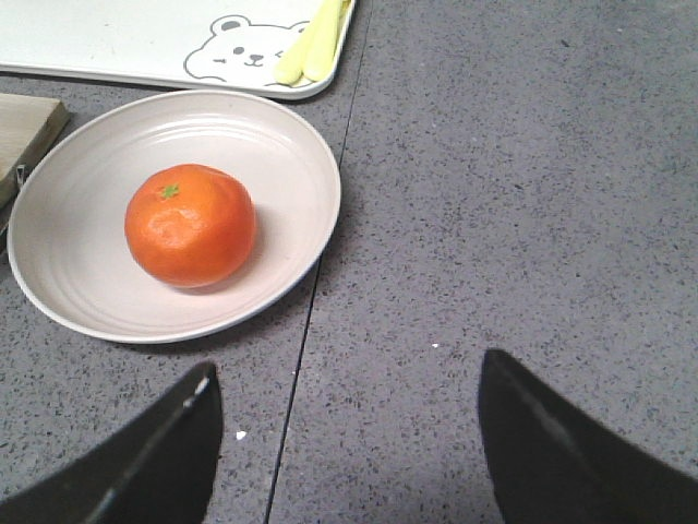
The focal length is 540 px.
Turning the picture 90 degrees anticlockwise into portrait, which half would hold the bear drawing, the bottom or top?
1: bottom
2: top
Answer: 1: bottom
After exchanging the positions of the orange near (x=190, y=224) and the bear drawing, would the camera see the bear drawing as the more distant of the two?
1: yes
2: no
Answer: 2: no
Suppose the picture is rotated 270 degrees counterclockwise. Is the bear drawing then in the top or bottom half?
1: top
2: bottom
Answer: 1: top
If a portrait-mode effect kept the foreground crisp and blurred the background, which of the orange near (x=190, y=224) or the bear drawing would end up sharper?
1: the orange
2: the bear drawing
Answer: 1: the orange
Which side edge of the image, right or left, would the plate near (x=73, y=266) reach if pushed sideways along the longest route out?
1: right
2: left
Answer: 1: right
